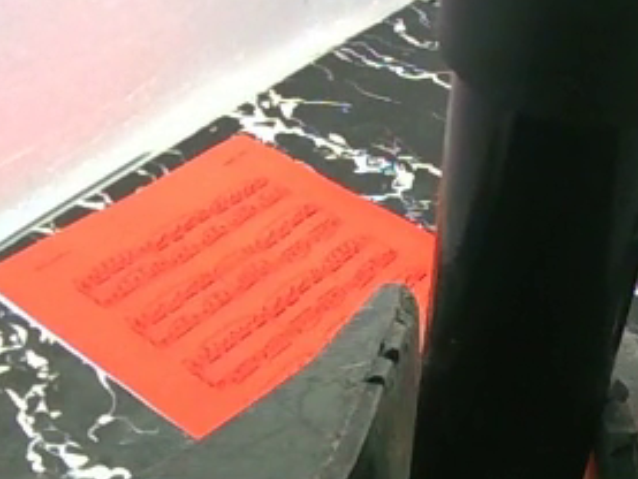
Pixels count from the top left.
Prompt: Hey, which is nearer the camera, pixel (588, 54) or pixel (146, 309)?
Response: Pixel (588, 54)

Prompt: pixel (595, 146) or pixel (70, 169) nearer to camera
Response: Pixel (595, 146)

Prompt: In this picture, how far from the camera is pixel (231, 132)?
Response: Around 0.75 metres

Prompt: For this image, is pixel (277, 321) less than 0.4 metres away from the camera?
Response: No

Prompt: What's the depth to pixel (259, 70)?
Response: Around 0.80 metres

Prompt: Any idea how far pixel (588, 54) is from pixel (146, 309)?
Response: Around 0.55 metres

